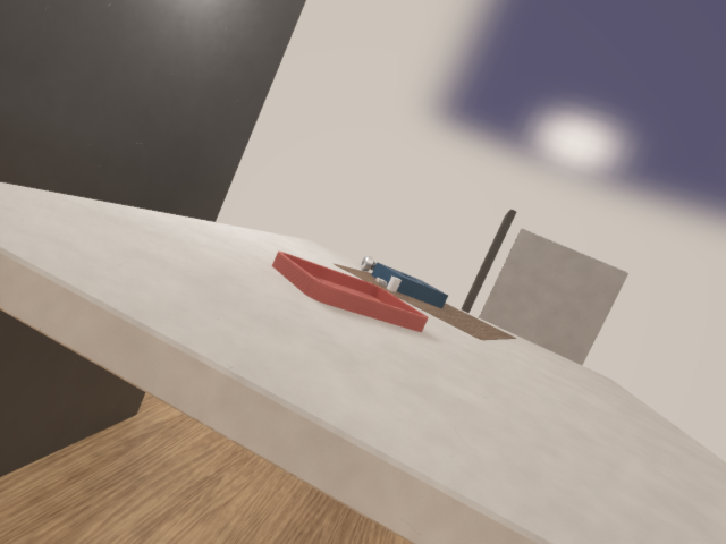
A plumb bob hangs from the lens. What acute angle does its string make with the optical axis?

85 degrees

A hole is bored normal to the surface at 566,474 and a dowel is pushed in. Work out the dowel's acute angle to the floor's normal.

0 degrees

